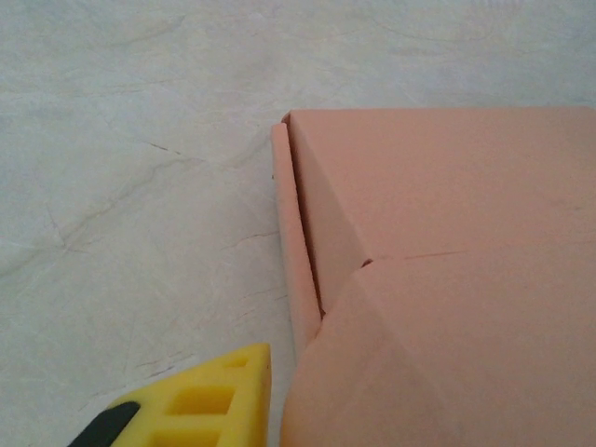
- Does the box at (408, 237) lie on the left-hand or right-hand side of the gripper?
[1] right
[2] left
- 1
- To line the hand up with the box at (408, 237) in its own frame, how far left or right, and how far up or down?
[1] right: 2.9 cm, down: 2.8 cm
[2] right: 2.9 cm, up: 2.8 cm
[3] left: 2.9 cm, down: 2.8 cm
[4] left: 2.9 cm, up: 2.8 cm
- 2
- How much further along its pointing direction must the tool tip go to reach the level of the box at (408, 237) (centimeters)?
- 1.6 cm
